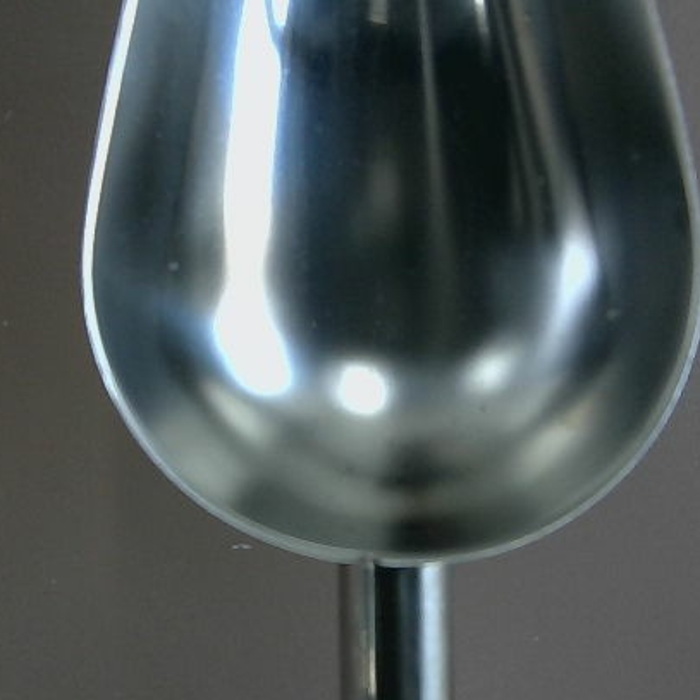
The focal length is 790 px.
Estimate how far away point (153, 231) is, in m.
0.149
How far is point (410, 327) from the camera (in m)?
0.143
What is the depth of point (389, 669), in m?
0.116
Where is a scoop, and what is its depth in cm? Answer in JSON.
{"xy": [396, 270], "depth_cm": 14.3}
